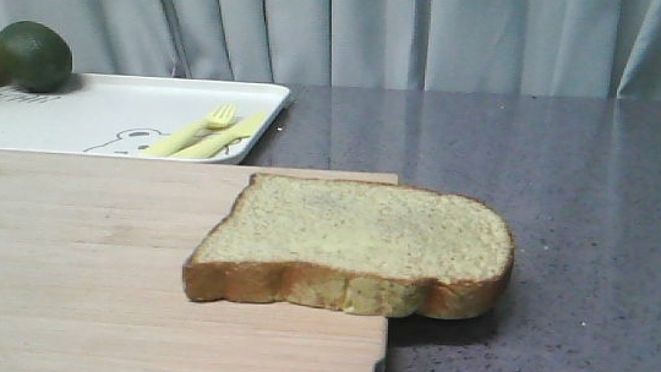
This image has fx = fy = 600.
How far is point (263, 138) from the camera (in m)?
0.538
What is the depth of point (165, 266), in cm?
28.9
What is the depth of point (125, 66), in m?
0.756
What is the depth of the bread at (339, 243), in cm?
27.7
